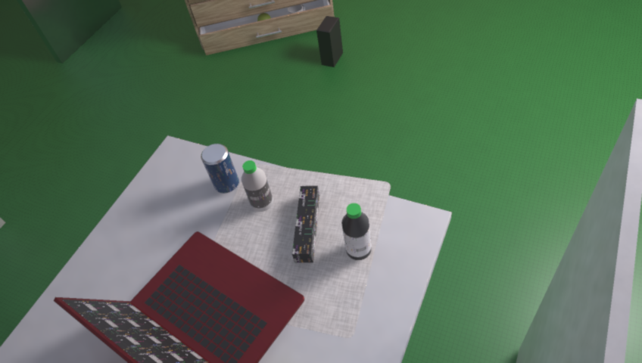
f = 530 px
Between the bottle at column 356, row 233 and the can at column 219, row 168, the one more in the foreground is the bottle.
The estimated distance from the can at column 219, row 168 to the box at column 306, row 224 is 0.25 m.
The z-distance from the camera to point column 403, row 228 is 1.20 m.
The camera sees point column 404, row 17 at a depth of 2.77 m.
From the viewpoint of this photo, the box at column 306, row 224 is 1.20 m away.
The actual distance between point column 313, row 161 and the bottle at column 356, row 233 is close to 1.16 m.
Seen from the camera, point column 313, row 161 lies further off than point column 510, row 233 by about 0.33 m.
